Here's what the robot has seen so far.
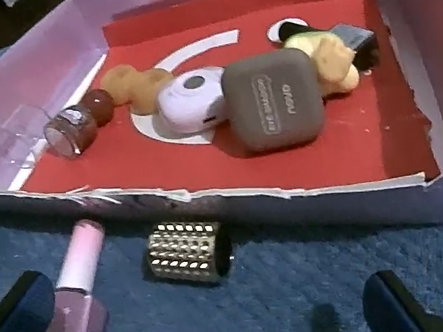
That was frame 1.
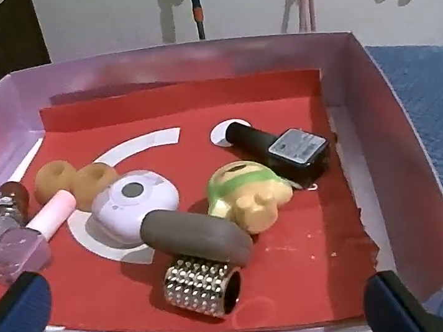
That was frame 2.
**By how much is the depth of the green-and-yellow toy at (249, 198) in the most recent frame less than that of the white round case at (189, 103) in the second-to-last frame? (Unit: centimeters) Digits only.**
3.0

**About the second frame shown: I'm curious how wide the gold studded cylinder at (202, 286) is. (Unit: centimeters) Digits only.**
3.5

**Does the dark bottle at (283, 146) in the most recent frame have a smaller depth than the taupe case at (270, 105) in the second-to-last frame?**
No.

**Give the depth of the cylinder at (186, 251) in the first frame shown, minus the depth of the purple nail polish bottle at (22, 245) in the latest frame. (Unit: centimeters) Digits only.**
-5.4

